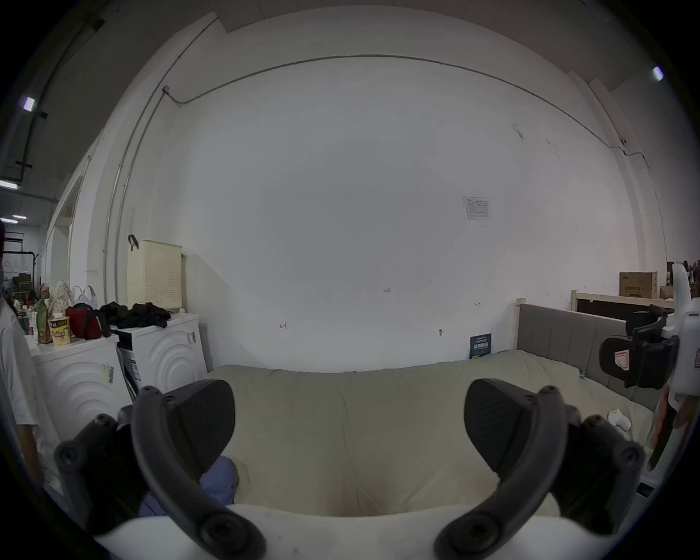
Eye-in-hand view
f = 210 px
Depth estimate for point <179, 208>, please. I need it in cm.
Point <179, 208> sits 129cm from the camera.

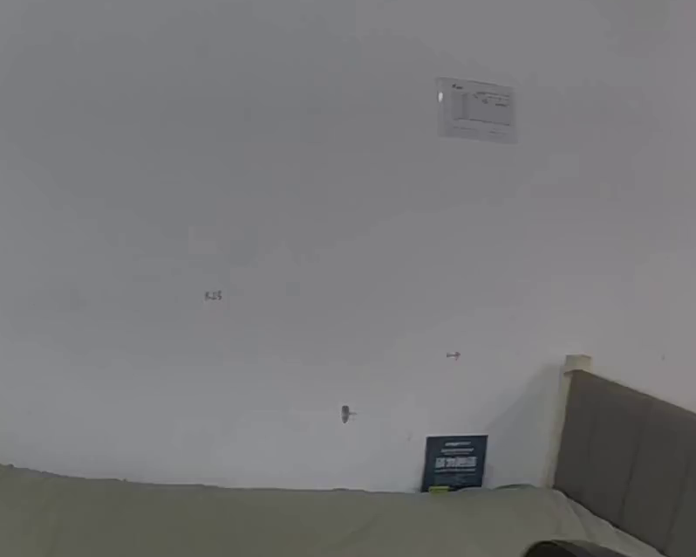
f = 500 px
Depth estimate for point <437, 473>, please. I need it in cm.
Point <437, 473> sits 127cm from the camera.

